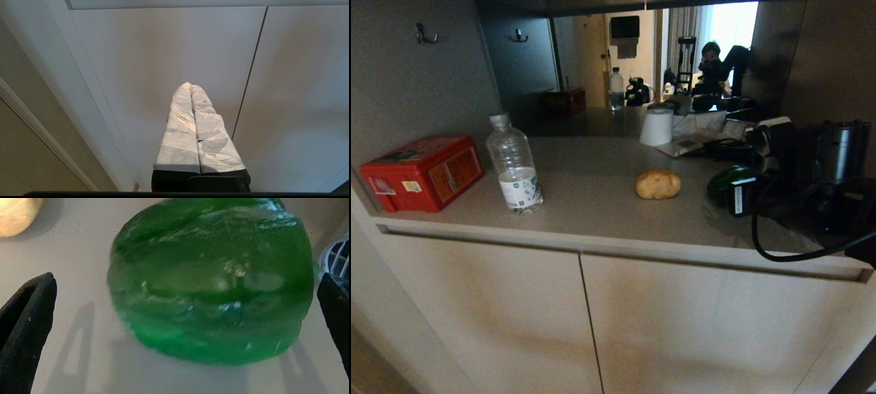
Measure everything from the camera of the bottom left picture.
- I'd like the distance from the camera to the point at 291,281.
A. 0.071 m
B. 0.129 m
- B
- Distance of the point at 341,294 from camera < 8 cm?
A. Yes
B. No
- B
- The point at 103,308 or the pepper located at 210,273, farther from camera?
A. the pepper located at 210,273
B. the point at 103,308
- B
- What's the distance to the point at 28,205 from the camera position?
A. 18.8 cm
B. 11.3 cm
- A
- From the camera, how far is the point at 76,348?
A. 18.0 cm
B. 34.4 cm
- A
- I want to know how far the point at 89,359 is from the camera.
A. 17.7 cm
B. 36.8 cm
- A
